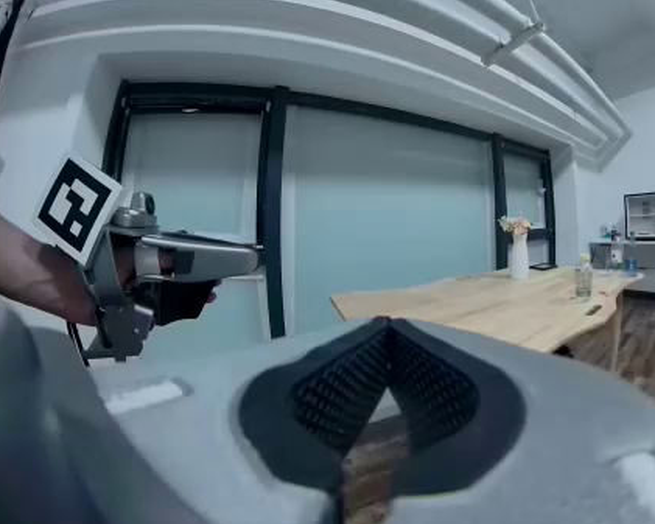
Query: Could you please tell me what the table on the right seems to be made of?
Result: Light-coloured wood
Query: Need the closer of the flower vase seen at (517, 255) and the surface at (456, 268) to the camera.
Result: flower vase seen at (517, 255)
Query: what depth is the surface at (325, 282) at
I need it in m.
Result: 1.48
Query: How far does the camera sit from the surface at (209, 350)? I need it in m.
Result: 1.38
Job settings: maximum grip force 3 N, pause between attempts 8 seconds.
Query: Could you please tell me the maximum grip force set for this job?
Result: The maximum grip force is set to 3 N.
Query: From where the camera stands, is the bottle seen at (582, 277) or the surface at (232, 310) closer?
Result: bottle seen at (582, 277)
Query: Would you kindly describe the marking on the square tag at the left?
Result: A black and white fiducial-style pattern
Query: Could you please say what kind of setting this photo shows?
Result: An indoor room with large frosted windows
